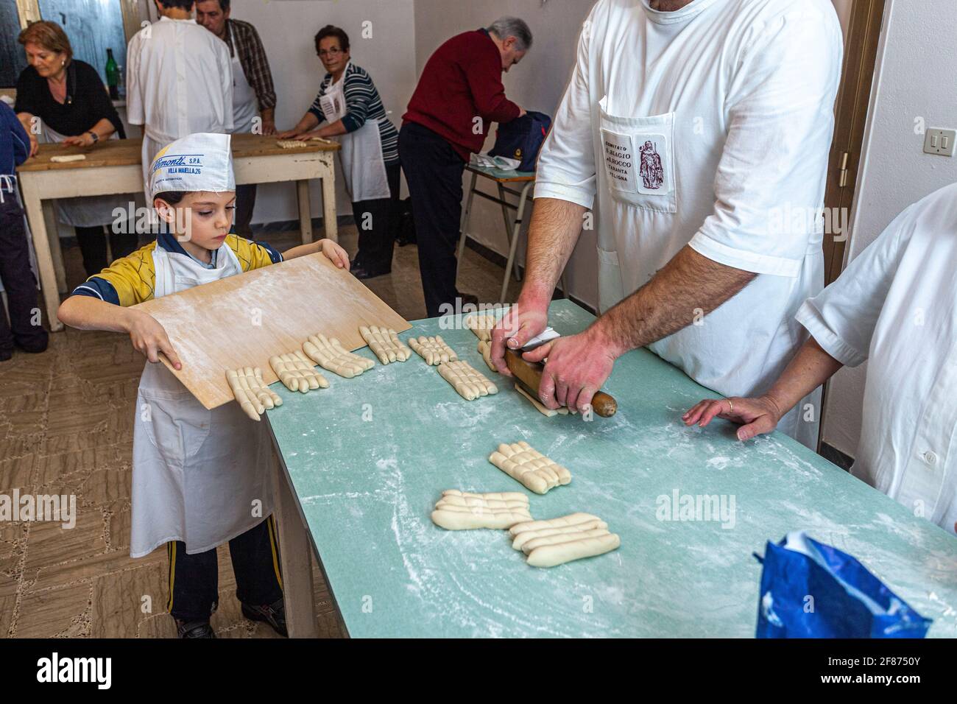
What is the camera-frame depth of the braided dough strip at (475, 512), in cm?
120.7
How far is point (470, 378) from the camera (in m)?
1.708
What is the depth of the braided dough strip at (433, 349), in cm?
189.7
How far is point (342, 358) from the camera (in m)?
1.842
